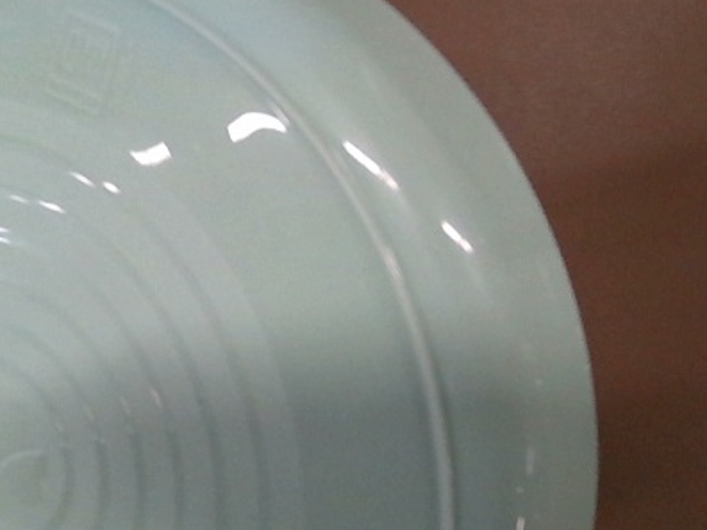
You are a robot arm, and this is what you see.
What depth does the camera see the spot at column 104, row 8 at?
102 millimetres
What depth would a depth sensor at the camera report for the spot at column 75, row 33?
104 millimetres
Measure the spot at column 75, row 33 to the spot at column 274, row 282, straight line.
49 millimetres
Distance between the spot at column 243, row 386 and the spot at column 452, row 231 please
37 millimetres
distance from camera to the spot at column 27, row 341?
110 millimetres
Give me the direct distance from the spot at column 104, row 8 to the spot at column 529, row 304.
77 millimetres
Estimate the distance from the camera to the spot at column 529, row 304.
106 millimetres
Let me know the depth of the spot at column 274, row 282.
98 millimetres
